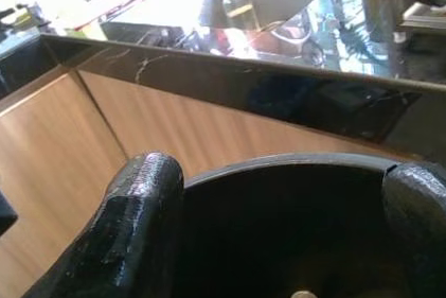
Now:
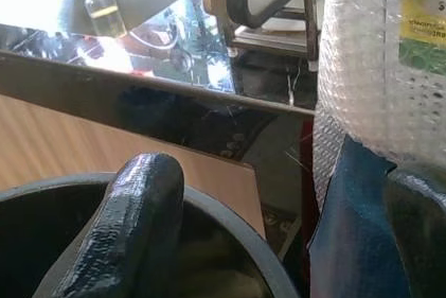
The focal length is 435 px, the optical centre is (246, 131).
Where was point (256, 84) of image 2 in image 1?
[428, 69]
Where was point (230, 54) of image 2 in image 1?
[397, 40]
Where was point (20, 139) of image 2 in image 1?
[171, 132]
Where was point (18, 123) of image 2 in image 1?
[170, 117]
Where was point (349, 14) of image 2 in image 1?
out of view
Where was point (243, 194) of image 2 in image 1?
hidden
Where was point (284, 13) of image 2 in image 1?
out of view
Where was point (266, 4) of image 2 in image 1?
out of view
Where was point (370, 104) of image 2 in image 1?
out of view
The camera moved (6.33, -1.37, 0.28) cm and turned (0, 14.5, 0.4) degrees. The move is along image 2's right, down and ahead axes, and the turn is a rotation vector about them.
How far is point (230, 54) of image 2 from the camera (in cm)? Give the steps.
Same point in image 1: (397, 40)
Lens distortion: small
Corrected for the turn = (397, 40) rotated by (0, -14.5, -0.4) degrees = (281, 44)
Disparity in x = 281 - 230 = 51 px
Pixels from centre = 281 - 246 = 35 px
Depth = (focal length * move right - pixels from centre * move ahead) / disparity = (435 * 6.33 - 35 * 0.28) / 51 = (2753.55 - 9.8) / 51 = 2743.75 / 51 = 53.8 cm
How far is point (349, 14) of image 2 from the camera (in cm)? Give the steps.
Same point in image 1: out of view, so can't triangulate
Estimated depth: about 20.3 cm
